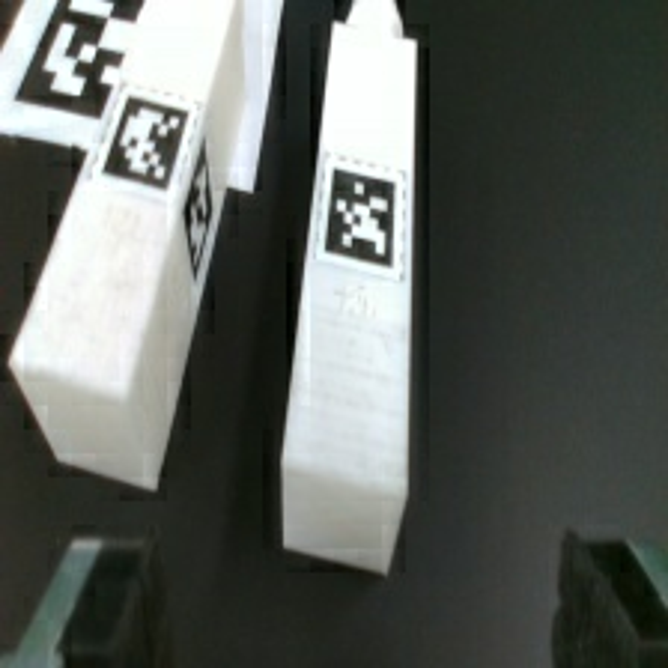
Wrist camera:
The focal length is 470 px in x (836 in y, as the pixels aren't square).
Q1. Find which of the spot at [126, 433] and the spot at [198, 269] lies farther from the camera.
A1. the spot at [198, 269]

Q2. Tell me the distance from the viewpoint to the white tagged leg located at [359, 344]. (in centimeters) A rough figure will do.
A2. about 12 cm

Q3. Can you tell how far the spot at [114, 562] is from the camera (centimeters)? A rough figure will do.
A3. about 8 cm

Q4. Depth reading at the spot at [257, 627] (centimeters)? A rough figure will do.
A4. about 13 cm

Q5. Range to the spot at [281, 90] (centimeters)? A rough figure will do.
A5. about 20 cm

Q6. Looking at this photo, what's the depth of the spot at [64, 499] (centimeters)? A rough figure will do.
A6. about 14 cm

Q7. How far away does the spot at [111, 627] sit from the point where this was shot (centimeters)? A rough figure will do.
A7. about 7 cm

